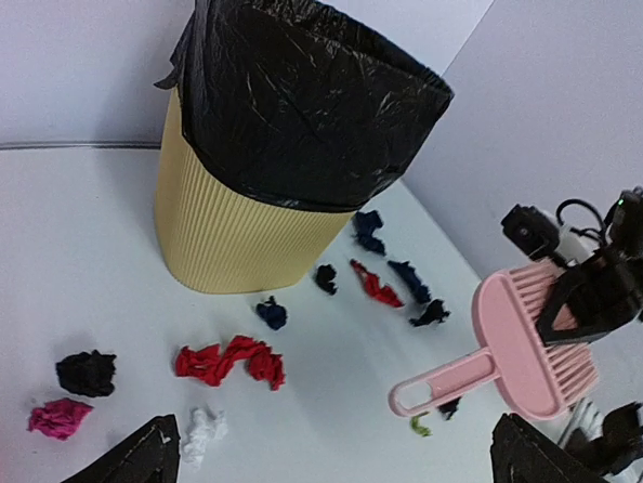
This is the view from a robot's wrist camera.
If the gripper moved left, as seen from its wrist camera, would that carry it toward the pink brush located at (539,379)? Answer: no
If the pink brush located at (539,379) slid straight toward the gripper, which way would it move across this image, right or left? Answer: left
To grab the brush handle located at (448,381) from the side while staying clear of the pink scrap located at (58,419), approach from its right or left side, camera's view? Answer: right
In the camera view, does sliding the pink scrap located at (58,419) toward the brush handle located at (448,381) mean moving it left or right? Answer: right
